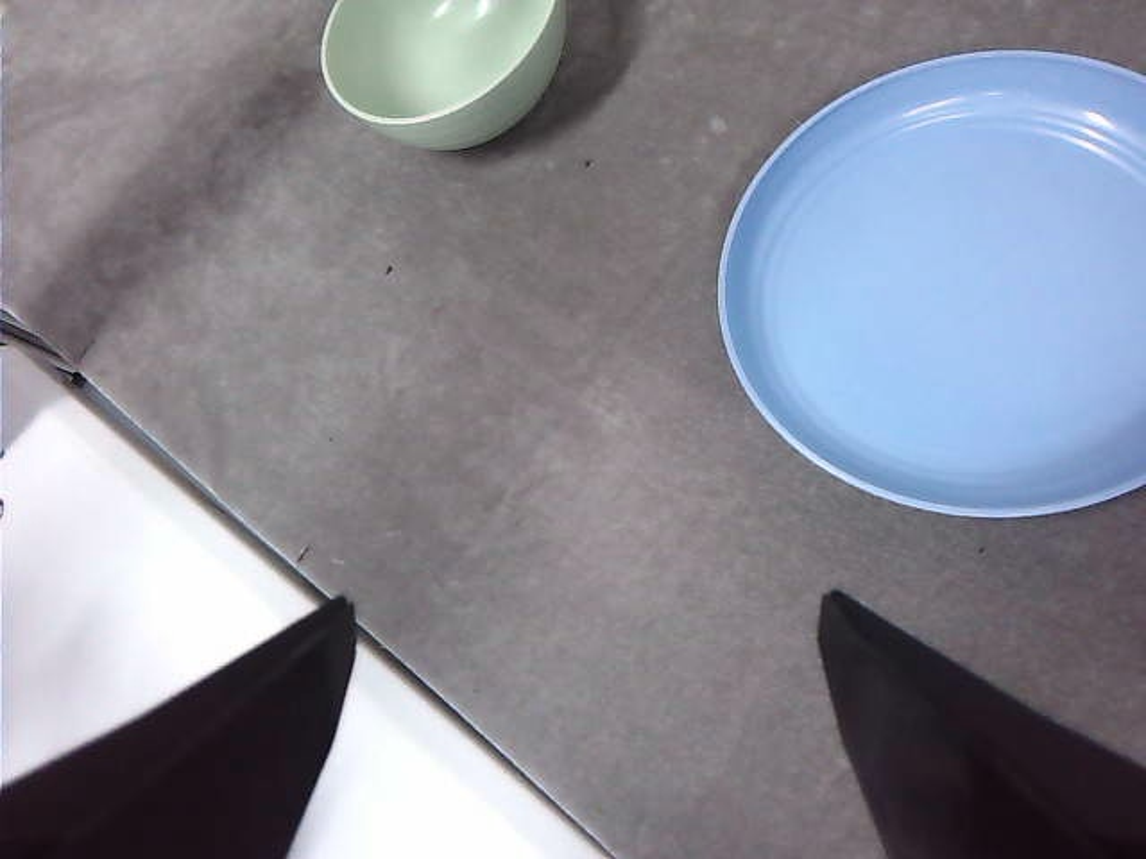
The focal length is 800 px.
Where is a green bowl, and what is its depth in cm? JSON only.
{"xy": [439, 72], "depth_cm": 48.3}
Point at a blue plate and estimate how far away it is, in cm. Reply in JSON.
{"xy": [933, 263], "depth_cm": 34.6}
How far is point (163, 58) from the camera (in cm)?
57.8
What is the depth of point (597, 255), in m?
0.407
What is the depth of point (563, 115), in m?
0.443
